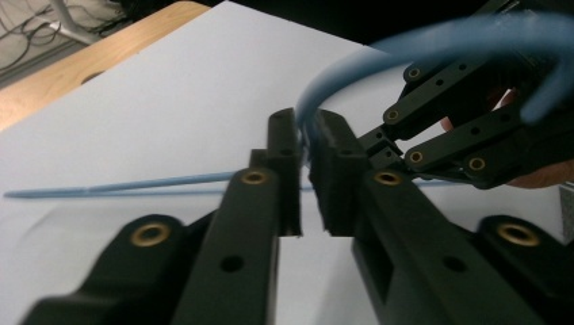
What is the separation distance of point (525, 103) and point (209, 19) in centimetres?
44.1

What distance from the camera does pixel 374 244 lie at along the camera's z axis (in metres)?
0.077

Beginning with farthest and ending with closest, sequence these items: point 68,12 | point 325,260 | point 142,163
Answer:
point 68,12 > point 142,163 > point 325,260

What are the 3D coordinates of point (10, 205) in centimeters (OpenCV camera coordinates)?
(-22.4, 3.4, 23.6)

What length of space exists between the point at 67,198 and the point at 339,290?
232 mm

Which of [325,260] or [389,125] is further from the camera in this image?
[325,260]

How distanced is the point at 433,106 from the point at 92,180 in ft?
0.887

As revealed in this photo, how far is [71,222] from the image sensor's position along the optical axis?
0.230 m

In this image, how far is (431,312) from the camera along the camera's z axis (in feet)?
0.155

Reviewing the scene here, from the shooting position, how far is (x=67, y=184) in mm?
252

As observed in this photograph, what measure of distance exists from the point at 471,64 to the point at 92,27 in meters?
2.003

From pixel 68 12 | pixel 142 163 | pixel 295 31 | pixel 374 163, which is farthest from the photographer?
pixel 68 12

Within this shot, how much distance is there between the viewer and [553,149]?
4.03 inches

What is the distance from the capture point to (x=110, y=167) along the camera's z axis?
0.266 meters

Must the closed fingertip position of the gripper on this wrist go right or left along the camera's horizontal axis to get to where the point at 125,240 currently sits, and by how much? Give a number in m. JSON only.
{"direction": "left", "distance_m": 0.039}

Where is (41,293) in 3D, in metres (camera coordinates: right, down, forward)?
(-0.167, 0.088, 0.198)

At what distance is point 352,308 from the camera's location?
0.671 ft

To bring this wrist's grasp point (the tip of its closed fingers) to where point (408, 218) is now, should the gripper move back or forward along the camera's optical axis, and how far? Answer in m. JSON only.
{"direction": "back", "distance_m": 0.044}

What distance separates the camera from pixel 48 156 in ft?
0.882

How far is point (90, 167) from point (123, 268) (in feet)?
0.843

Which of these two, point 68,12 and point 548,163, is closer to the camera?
point 548,163

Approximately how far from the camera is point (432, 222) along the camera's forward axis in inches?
2.45

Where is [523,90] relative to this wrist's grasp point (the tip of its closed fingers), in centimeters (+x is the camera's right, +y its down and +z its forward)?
(9.1, -2.5, 1.0)

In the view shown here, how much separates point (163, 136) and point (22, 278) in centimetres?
15.2

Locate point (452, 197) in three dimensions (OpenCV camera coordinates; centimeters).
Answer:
(15.3, 3.2, 27.0)

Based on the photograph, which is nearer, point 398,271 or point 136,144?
point 398,271

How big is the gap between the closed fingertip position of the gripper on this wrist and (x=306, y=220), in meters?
0.148
